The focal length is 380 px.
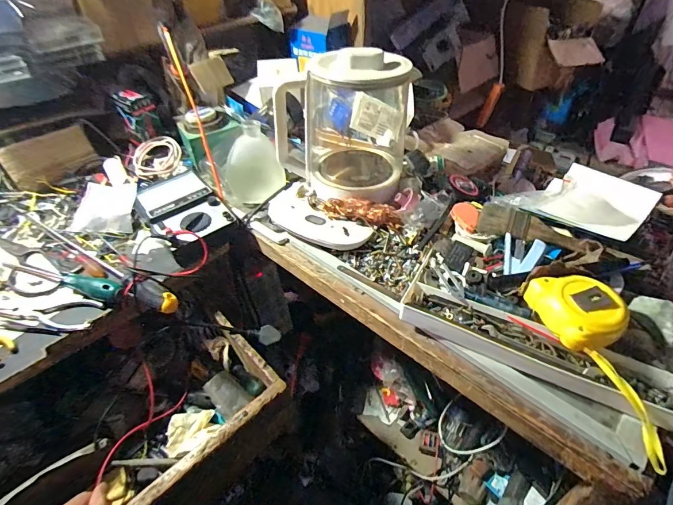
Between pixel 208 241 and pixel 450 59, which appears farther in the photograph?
pixel 450 59

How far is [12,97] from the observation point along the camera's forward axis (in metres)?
0.61

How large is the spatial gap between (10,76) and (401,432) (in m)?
0.89

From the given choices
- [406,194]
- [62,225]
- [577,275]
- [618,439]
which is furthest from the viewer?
[62,225]

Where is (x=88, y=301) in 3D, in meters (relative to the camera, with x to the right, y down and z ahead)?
(-0.334, 0.066, 0.503)

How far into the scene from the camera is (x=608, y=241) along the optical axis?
0.47 metres

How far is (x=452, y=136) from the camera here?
72.1 cm

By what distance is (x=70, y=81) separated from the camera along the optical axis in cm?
66.5

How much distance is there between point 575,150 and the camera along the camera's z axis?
1.80m

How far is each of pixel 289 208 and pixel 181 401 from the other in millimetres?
335

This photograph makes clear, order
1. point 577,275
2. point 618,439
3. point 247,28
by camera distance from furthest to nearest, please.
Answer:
point 247,28, point 577,275, point 618,439

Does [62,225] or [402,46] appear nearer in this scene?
[62,225]

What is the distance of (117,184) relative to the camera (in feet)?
2.16

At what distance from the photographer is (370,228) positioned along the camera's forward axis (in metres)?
0.54

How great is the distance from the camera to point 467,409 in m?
0.71

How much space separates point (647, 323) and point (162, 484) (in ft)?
1.81

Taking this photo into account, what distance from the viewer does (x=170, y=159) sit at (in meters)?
0.71

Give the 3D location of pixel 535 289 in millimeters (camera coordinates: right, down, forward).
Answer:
(207, 39, 398)

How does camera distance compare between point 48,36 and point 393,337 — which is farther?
point 48,36

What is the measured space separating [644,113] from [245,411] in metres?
2.18

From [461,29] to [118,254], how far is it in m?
1.28

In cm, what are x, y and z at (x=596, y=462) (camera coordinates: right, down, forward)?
(22.7, 18.3, 33.3)

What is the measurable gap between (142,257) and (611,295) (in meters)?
0.60
